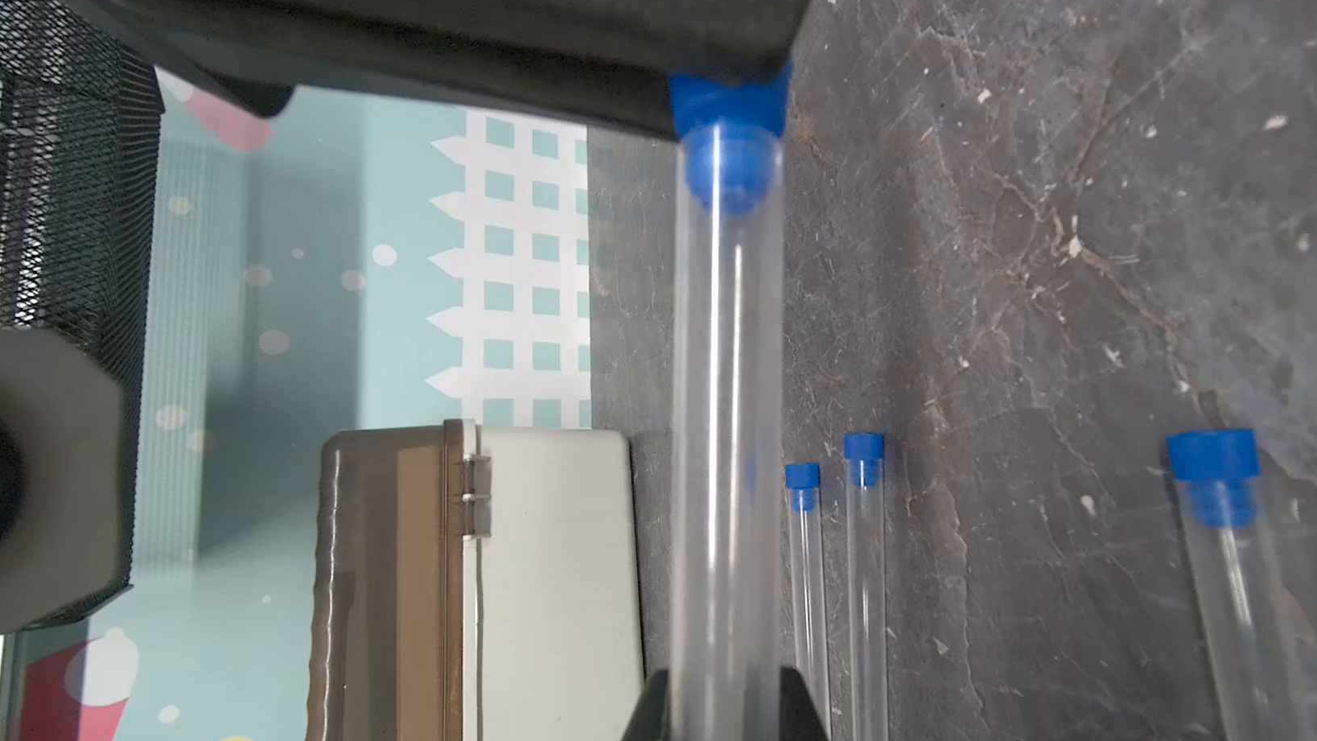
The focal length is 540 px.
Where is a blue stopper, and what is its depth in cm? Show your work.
Location: (1216, 462)
Edges: (1211, 431), (1218, 527)
Apparent size = √((1218 − 1211)² + (527 − 431)²) = 96 px
True size ≈ 2.1 cm
Distance from the camera = focal length × true size ÷ apparent size = 540 × 2.1 ÷ 96 = 11.8 cm
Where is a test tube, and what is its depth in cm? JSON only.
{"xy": [1232, 545], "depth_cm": 12.8}
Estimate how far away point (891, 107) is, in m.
0.223
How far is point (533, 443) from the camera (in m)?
0.411
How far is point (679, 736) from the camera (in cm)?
6.3
